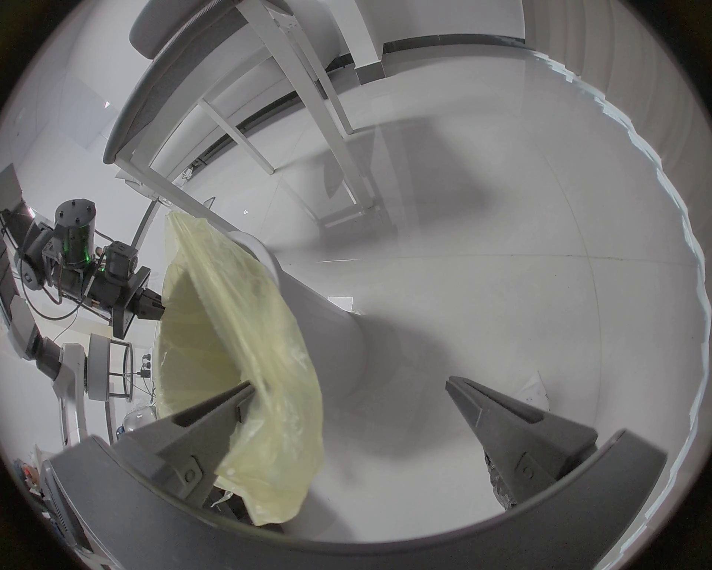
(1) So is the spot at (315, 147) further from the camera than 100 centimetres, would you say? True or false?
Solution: false
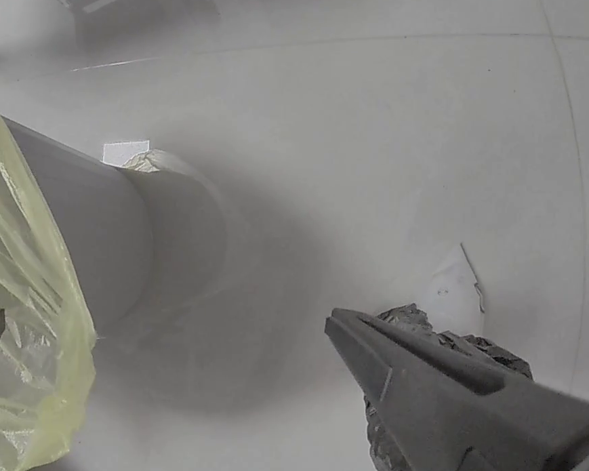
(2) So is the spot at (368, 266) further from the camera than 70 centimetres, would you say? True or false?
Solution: false
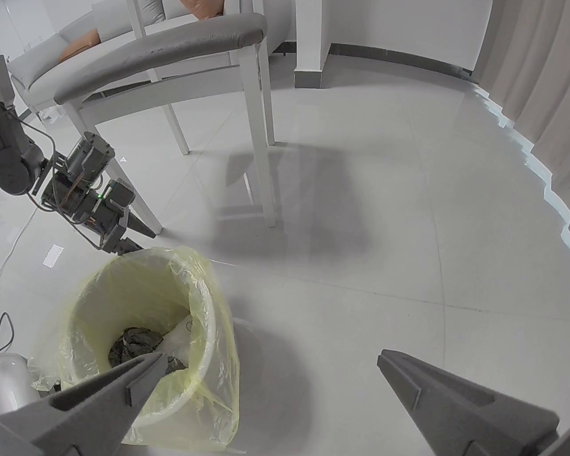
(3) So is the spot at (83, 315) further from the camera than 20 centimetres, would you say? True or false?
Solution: true
